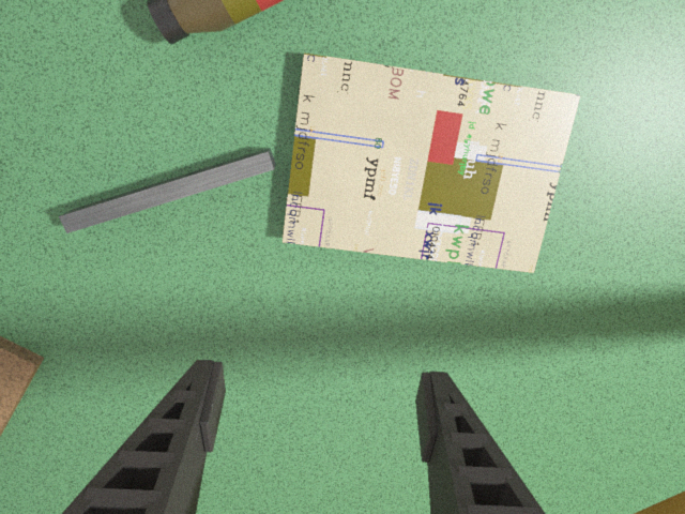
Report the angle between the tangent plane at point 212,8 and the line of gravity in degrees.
63°
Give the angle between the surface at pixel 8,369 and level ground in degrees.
0°
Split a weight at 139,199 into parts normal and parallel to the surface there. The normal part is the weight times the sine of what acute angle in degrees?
90°
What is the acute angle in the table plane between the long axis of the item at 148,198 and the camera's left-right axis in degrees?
17°
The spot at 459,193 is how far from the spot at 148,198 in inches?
9 inches
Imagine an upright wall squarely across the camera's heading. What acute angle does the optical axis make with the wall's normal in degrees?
71°
